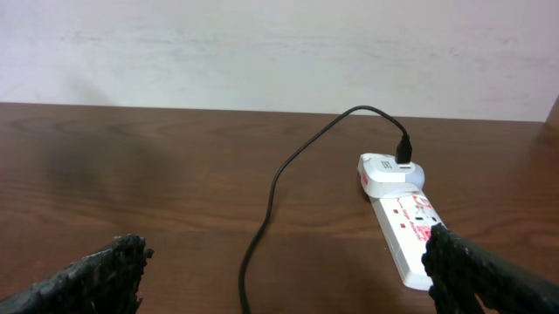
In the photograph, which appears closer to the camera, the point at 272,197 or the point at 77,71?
the point at 272,197

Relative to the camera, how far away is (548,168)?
1.479 feet

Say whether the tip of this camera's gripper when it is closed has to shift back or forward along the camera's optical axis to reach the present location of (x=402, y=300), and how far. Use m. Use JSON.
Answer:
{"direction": "forward", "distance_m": 0.159}

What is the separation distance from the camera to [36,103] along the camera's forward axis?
24.86 inches

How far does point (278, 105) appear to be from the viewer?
61.2cm

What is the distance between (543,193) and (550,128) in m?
0.287

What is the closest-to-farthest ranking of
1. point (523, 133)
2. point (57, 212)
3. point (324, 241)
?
point (324, 241) → point (57, 212) → point (523, 133)

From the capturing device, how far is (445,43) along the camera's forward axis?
1.751 ft

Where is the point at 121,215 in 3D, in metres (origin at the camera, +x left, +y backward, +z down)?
(0.188, -0.341, 0.072)

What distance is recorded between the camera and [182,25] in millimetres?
535

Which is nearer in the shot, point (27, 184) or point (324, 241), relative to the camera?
point (324, 241)

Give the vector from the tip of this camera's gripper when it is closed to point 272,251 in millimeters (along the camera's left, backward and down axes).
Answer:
(4, -204, 67)

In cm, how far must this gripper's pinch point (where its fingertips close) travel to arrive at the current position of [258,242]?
22.2

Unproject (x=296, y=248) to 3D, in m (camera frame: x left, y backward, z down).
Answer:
(-0.021, -0.303, 0.099)

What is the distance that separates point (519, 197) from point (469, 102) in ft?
0.906

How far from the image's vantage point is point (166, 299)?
9.85 inches

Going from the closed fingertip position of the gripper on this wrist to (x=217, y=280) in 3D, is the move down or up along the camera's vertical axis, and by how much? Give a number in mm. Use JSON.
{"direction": "down", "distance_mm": 84}

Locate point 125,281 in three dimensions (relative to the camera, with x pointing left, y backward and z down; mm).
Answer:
(45, -84, 38)

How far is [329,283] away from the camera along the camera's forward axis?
26.8 cm

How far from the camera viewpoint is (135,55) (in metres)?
0.568

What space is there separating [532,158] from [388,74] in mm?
285

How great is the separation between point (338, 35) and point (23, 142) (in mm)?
595

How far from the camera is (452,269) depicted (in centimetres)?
8.1

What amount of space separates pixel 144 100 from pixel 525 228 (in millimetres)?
683

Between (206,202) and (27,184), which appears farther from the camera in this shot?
(27,184)

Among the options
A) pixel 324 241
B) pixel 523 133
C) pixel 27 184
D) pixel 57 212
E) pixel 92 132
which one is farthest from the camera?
pixel 523 133

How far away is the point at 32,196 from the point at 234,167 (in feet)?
0.871
